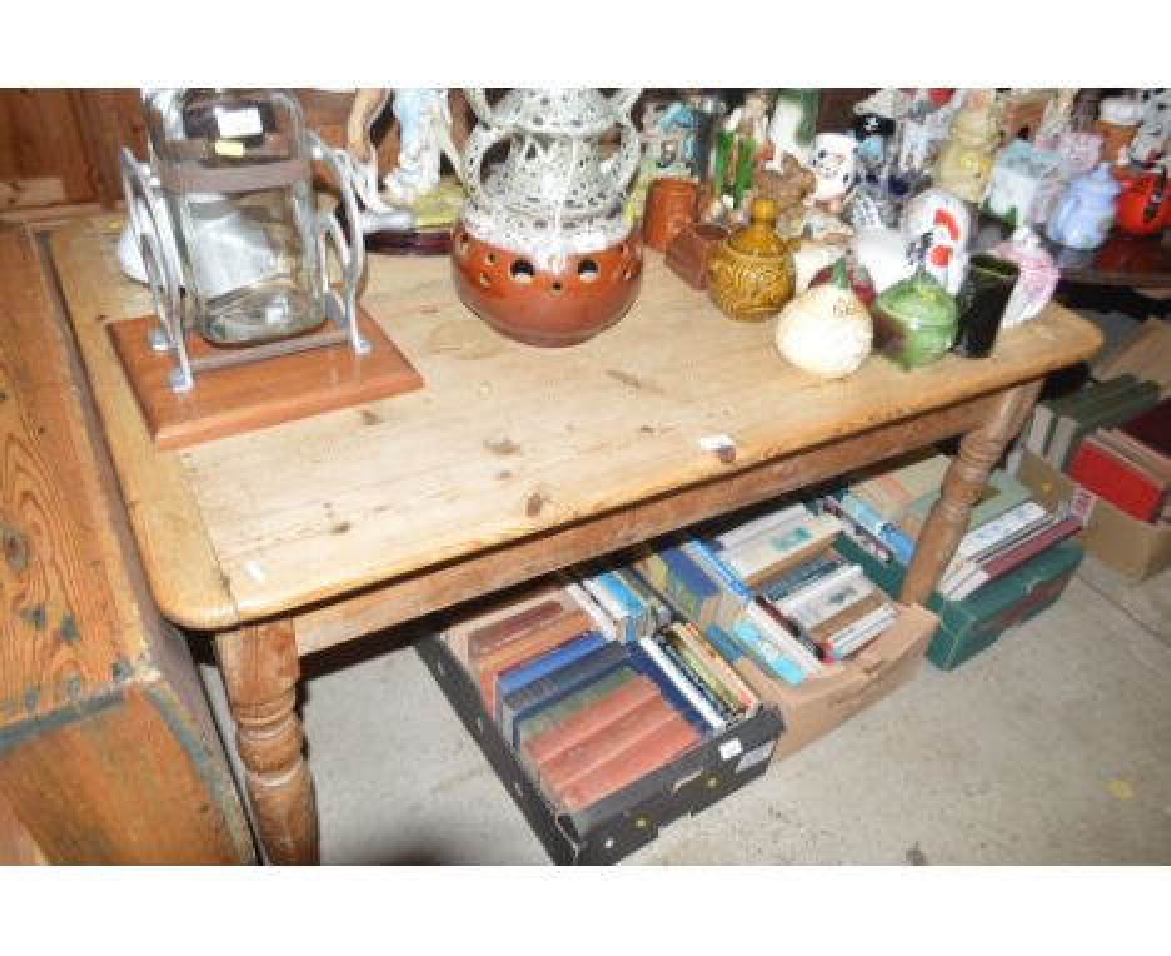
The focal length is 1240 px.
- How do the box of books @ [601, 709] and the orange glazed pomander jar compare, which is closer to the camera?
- It looks like the orange glazed pomander jar is nearer.
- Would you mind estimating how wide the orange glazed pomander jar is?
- 0.6 ft
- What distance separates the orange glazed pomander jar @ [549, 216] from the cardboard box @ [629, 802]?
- I get 2.6 ft.
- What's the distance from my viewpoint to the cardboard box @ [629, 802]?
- Close to 5.6 ft.
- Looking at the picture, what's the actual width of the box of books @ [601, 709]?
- 1.3 ft, roughly.
